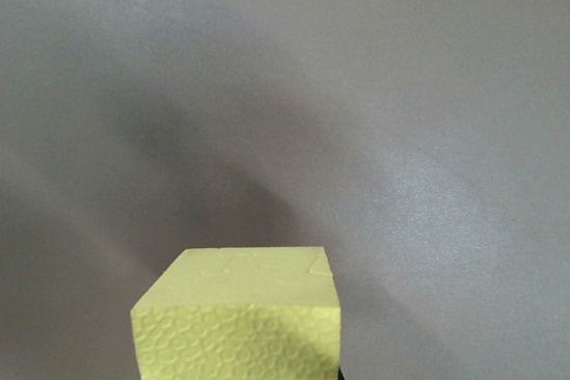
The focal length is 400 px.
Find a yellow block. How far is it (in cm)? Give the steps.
Pixel: (238, 325)
Edge pixels: (137, 356), (338, 356)
Size in pixels = 338 - 137 = 201 px
True size ≈ 5.7 cm
Depth = focal length · true size / size in pixels = 400 · 5.7 / 201 = 11.3 cm
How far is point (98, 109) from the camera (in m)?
0.234
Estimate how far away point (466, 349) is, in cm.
23.2
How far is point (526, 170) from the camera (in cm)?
21.4
